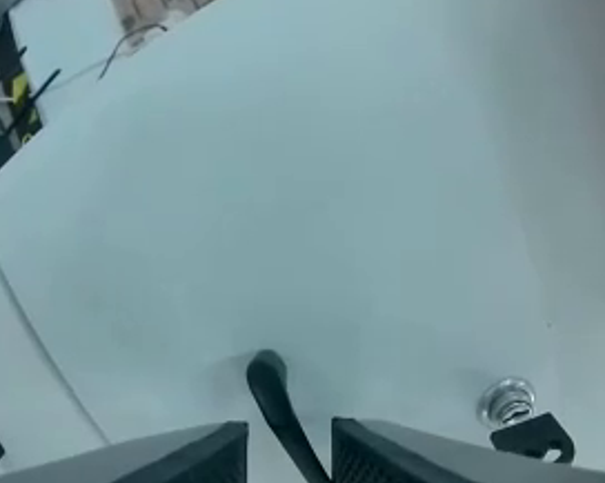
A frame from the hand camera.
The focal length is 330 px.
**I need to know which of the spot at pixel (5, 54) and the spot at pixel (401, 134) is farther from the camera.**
spot at pixel (5, 54)

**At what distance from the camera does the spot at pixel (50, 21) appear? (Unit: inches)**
25.0

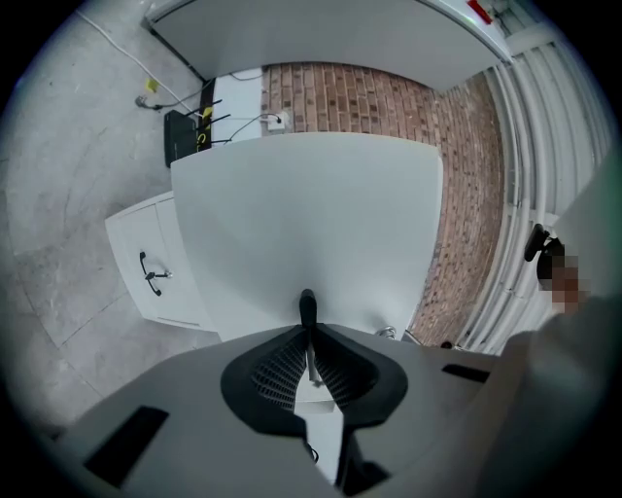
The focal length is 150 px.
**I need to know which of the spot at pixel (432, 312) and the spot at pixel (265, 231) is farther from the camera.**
spot at pixel (432, 312)

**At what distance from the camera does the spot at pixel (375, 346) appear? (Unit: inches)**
2.7

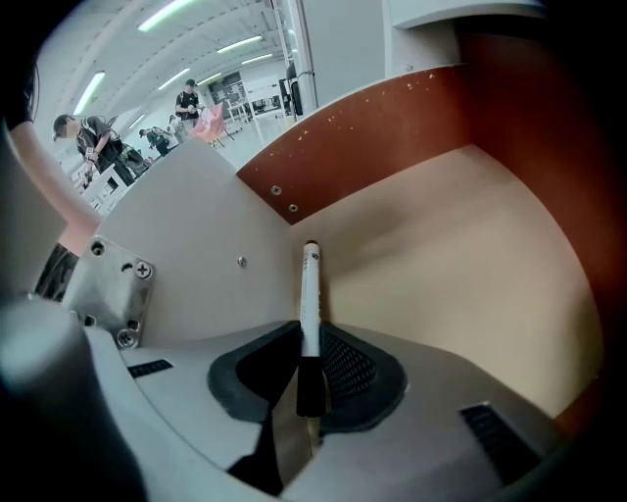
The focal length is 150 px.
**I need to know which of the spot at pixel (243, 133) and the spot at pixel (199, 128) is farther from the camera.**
spot at pixel (243, 133)

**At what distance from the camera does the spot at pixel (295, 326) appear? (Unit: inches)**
3.8

